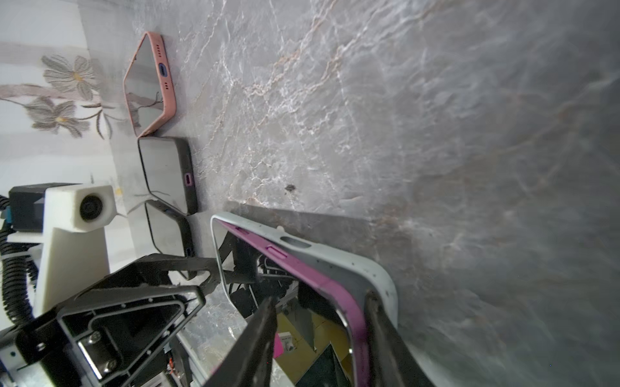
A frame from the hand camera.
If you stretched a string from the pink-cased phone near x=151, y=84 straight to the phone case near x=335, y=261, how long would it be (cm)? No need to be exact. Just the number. 25
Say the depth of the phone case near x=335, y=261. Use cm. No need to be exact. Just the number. 10
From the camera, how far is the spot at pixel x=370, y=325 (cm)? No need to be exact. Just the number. 8
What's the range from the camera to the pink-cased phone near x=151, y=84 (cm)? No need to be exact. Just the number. 22
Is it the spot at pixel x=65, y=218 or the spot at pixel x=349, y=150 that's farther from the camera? spot at pixel x=65, y=218
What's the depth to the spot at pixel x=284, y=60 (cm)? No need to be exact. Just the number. 11
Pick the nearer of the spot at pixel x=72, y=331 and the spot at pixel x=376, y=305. spot at pixel x=376, y=305
